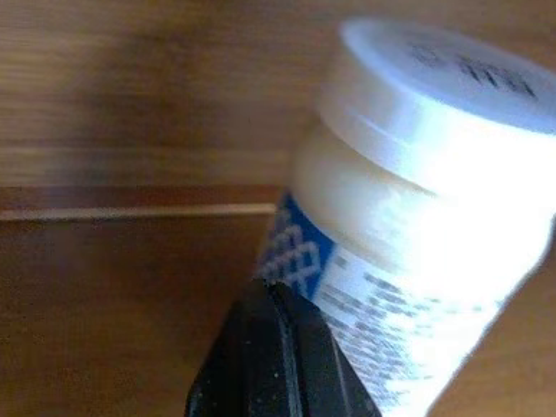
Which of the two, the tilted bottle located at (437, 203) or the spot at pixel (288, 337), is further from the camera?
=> the tilted bottle located at (437, 203)
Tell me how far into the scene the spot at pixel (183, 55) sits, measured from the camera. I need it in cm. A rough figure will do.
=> 21 centimeters
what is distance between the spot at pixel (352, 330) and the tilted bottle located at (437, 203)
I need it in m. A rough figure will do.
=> 0.04 meters
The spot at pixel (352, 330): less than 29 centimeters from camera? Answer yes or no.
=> yes
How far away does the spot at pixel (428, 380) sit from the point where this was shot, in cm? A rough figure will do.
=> 14 centimeters
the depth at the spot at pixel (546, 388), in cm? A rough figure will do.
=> 21 centimeters
